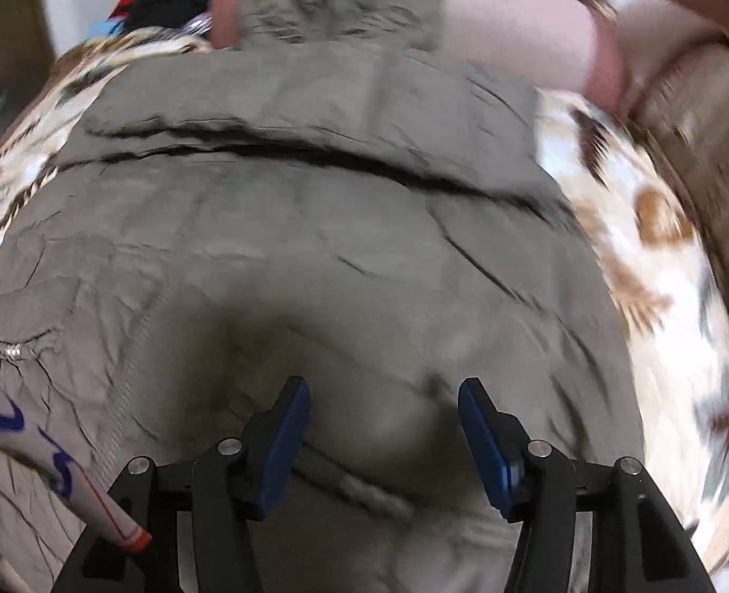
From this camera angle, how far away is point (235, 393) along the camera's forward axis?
13.0cm

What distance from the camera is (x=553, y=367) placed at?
140 mm

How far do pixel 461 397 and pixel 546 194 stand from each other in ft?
0.542

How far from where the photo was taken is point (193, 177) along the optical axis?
20.7 centimetres

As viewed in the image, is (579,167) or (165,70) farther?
(579,167)

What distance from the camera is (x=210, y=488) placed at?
60mm

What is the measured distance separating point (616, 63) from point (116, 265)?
0.758 meters

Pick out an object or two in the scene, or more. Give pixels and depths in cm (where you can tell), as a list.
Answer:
- jacket (336, 250): 17.2 cm
- white pen-like stick (70, 469)

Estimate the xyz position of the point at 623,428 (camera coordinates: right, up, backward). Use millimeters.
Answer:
(121, -63, -109)

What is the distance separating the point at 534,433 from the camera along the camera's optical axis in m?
0.123

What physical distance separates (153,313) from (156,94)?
0.201 meters

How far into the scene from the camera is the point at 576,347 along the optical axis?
140mm

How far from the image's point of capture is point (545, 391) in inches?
5.27

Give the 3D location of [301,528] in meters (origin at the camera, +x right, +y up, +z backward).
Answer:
(-0.026, -0.090, -0.102)

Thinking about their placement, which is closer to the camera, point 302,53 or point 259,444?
point 259,444

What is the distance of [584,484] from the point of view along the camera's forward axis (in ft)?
0.194

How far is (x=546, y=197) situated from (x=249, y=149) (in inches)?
8.82

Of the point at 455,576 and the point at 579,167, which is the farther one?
the point at 579,167
